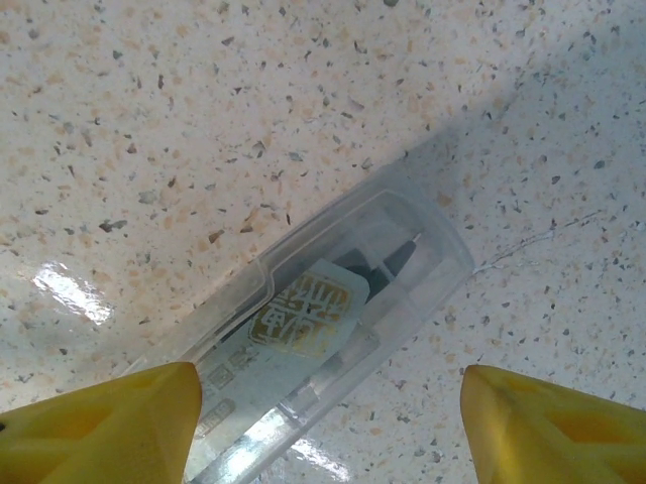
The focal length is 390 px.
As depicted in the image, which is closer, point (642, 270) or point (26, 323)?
point (26, 323)

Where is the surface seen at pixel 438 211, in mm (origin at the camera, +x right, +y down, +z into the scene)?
(36, -10, 124)

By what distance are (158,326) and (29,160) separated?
0.052m

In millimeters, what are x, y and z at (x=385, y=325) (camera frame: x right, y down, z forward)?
(19, 25, 118)

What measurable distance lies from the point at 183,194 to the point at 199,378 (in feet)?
0.156

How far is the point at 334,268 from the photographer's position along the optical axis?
99mm

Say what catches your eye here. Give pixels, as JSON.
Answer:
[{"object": "clear pen case", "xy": [333, 313]}]

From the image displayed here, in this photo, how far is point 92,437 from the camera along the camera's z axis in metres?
0.060

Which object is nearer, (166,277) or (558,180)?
(166,277)

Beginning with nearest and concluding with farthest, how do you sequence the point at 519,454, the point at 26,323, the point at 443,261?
1. the point at 519,454
2. the point at 26,323
3. the point at 443,261

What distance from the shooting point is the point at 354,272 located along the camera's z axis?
0.103 meters

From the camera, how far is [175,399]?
3.17 inches

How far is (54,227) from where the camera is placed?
98 millimetres

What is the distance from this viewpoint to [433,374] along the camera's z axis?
13.4 centimetres

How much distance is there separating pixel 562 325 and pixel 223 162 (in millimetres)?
132

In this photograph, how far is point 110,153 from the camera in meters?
0.099

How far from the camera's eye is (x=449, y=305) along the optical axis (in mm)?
131

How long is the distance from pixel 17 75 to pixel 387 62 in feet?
0.308
